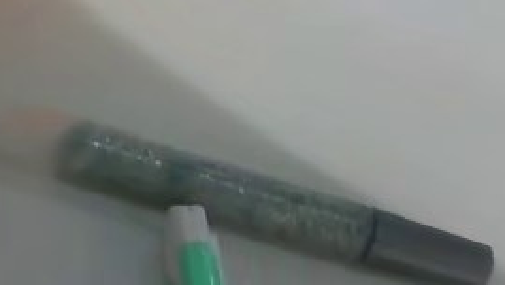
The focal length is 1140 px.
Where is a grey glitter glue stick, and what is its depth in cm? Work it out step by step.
Position in the image: (93, 155)
Opposite edges: (1, 128), (490, 275)
Size in pixels = √((490 − 1)² + (275 − 128)²) = 511 px
True size ≈ 13.1 cm
Distance = focal length × true size ÷ size in pixels = 1140 × 13.1 ÷ 511 = 29.2 cm
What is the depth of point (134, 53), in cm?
32.1
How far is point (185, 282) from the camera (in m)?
0.28
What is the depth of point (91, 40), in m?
0.32
